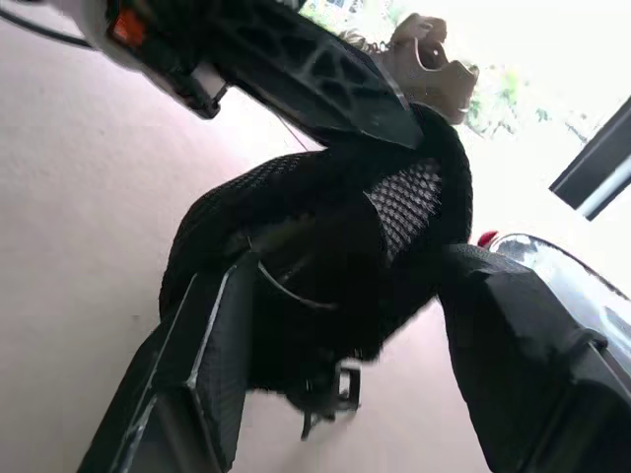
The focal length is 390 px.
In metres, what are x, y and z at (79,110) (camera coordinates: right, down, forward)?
(-0.172, -0.093, 0.285)

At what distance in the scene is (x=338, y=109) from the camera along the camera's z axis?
109 mm

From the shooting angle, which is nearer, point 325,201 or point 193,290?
point 193,290

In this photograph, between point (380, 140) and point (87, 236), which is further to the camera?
point (87, 236)

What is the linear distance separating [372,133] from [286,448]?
0.13 metres

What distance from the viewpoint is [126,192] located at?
24.2 centimetres

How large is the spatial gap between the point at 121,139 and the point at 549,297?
287 millimetres

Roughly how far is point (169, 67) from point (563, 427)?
0.12 metres

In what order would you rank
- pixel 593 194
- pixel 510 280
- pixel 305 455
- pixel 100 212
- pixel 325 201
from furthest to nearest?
pixel 593 194 > pixel 100 212 > pixel 305 455 > pixel 325 201 > pixel 510 280

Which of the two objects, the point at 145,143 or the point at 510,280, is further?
the point at 145,143

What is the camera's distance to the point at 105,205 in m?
0.23

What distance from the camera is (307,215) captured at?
0.362ft

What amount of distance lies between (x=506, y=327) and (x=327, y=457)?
128 millimetres

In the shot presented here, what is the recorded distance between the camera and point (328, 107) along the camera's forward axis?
0.362 feet

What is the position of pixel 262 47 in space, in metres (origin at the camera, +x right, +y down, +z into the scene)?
(-0.014, -0.053, 0.108)

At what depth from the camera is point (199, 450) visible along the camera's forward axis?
61 mm

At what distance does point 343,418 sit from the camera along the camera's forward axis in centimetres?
17.8

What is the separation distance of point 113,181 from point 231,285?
0.672ft

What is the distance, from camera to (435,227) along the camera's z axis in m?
0.12

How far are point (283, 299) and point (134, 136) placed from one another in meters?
0.23

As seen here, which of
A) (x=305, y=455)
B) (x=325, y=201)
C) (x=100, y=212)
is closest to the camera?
(x=325, y=201)

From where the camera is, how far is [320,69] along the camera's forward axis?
0.11 metres

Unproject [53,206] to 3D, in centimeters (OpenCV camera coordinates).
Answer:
(-14.3, -1.7, 21.3)
